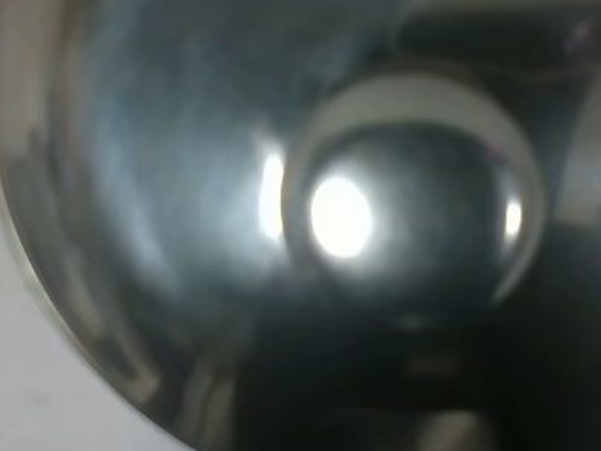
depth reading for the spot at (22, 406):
21.6 cm.
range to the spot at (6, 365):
21.4 cm.
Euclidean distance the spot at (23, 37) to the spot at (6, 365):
7.4 cm.
